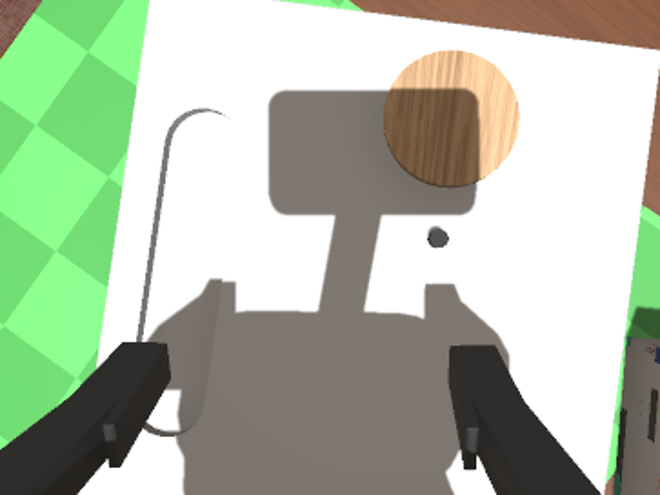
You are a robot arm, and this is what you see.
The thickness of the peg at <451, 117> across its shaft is 4.9 cm.
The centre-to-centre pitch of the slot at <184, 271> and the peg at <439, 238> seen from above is 9.4 cm.
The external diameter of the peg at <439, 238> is 0.7 cm.
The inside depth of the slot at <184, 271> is 0.6 cm.
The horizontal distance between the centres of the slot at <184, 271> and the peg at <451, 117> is 11.2 cm.
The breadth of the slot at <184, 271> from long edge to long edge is 2.8 cm.
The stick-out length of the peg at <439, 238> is 1.4 cm.
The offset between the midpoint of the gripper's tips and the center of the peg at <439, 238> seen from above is 4.7 cm.
